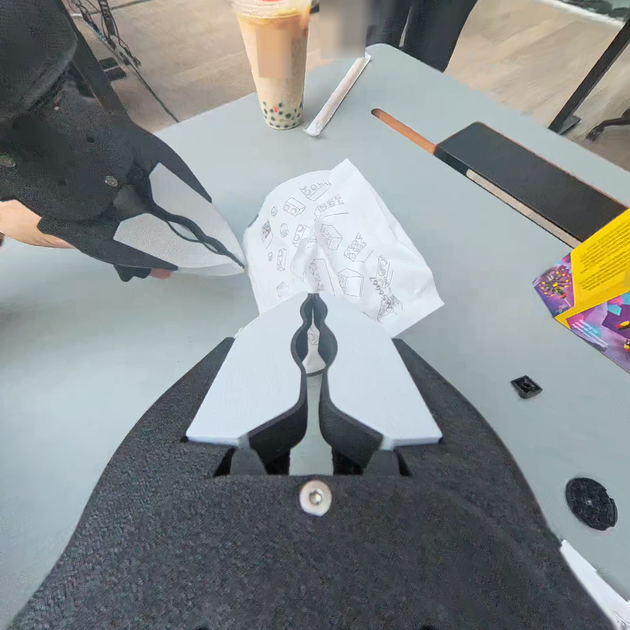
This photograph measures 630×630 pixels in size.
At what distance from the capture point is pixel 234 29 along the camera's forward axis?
217.4cm

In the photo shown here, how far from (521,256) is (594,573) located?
26.8 centimetres

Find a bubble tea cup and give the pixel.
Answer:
[276,68]

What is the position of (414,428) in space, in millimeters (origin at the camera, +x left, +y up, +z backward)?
(-25, -28, -66)

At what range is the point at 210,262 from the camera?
20.5 cm

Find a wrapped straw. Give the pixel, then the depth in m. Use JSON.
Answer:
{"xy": [337, 92], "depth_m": 0.408}

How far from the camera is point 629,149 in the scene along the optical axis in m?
1.458

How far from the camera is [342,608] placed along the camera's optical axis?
38 millimetres

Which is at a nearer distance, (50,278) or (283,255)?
(283,255)

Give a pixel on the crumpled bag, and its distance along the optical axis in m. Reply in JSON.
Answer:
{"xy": [341, 245], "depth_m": 0.166}

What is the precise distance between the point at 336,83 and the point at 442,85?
0.175m

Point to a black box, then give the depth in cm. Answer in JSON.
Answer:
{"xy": [525, 177], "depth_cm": 34.5}

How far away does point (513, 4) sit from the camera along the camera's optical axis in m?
2.379

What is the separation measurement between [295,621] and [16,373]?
32.3 cm

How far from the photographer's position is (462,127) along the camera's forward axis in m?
0.389

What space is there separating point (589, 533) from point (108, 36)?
3.411 m

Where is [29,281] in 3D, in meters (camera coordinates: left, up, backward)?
(0.293, 0.034, -0.271)

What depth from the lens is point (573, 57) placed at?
1949mm

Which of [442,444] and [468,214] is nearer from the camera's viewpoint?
[442,444]

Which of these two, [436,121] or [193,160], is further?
[436,121]

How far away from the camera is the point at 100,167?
15.8cm
